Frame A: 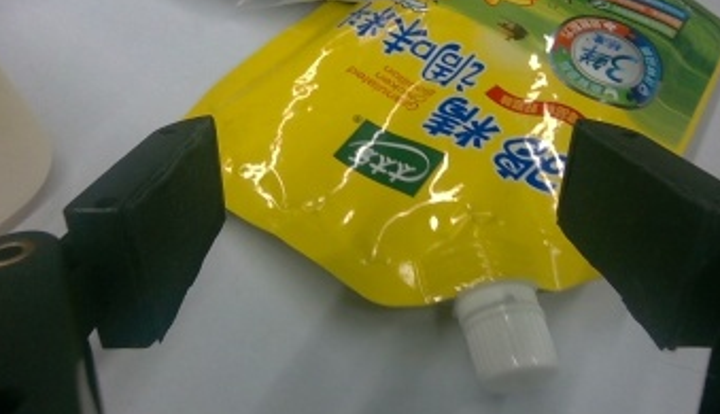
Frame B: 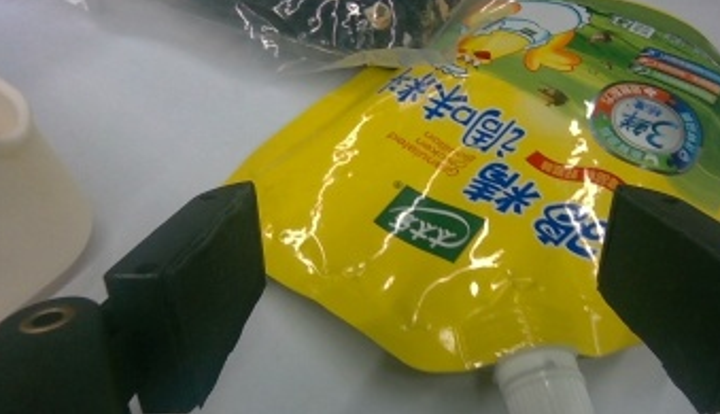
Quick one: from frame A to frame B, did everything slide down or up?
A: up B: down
B
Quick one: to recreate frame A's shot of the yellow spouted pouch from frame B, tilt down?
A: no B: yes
B
